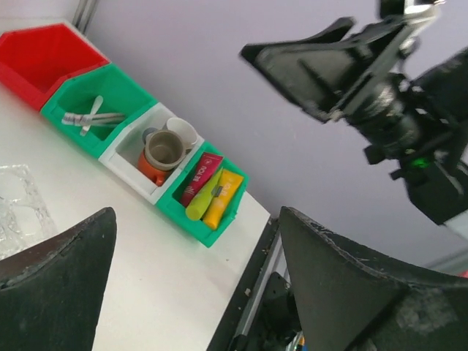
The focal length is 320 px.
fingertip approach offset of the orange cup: 0.266 metres
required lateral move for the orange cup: left
